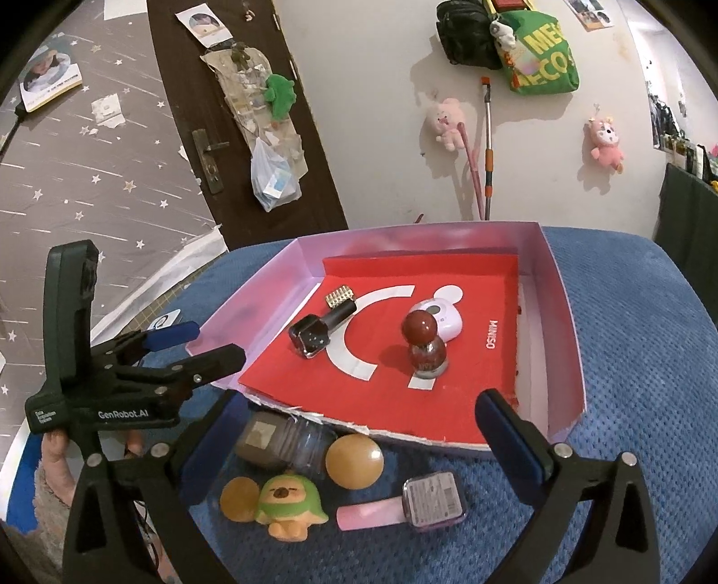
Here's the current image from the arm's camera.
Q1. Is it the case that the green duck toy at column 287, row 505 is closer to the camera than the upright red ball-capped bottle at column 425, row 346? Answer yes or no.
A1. yes

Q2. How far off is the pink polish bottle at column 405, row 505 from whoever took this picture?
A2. That's 4.8 inches.

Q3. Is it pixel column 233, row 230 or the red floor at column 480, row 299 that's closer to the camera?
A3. It looks like the red floor at column 480, row 299 is nearer.

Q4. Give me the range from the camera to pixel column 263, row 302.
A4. Depth: 13.1 inches.

